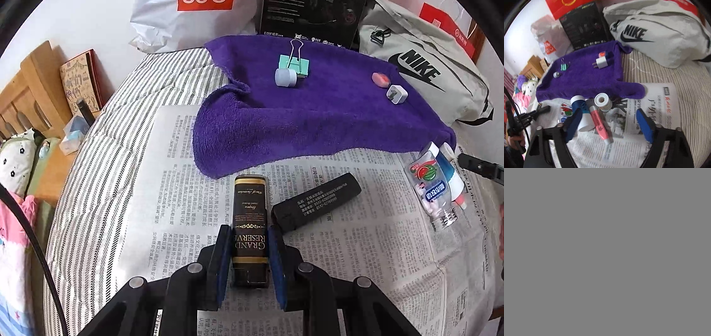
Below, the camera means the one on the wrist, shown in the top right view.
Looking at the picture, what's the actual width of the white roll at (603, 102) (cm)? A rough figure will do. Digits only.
3
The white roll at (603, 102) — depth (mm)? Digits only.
145
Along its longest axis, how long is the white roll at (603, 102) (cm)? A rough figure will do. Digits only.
4
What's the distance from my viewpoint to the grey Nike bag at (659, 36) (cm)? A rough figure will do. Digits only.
13
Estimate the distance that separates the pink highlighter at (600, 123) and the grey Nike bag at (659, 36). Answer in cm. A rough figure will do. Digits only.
24
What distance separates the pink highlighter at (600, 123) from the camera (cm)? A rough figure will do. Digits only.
14
